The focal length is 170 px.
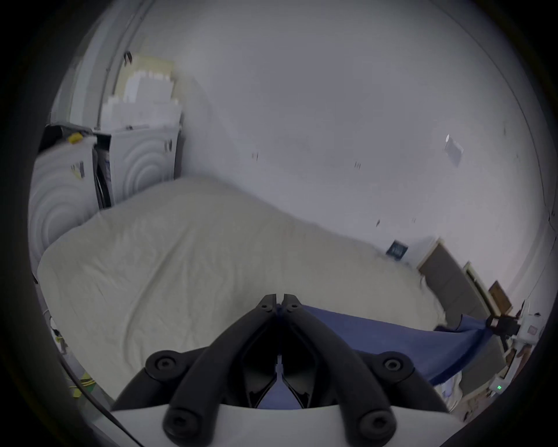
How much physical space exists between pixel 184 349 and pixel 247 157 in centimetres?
106.6

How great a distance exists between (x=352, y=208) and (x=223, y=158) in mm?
962

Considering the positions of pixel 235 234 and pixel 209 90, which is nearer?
pixel 235 234

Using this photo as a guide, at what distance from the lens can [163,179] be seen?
37.92 inches

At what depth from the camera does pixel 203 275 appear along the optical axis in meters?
0.485

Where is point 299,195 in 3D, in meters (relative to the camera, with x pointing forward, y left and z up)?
(1.084, -0.132, 0.189)

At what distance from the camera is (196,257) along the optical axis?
0.527m

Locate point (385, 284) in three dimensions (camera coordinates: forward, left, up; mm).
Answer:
(753, -586, -334)

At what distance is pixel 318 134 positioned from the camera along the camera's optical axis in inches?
34.84

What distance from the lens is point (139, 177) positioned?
729mm

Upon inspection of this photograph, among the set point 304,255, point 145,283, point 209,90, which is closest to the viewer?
point 145,283

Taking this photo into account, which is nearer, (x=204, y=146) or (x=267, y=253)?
(x=267, y=253)

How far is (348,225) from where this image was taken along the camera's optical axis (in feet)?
3.624

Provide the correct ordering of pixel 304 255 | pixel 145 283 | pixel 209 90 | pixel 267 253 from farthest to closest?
pixel 209 90
pixel 304 255
pixel 267 253
pixel 145 283

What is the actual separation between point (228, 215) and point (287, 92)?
2.680 feet

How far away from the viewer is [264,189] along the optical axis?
3.652ft

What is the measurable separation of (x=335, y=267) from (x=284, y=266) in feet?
0.891

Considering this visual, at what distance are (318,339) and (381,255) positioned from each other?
1.231 meters

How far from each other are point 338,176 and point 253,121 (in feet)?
2.136

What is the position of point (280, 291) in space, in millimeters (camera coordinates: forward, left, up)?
(542, -1, -234)

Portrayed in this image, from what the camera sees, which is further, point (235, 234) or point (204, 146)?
point (204, 146)

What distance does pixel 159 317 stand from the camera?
12.41 inches

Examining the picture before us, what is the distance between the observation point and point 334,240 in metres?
0.990
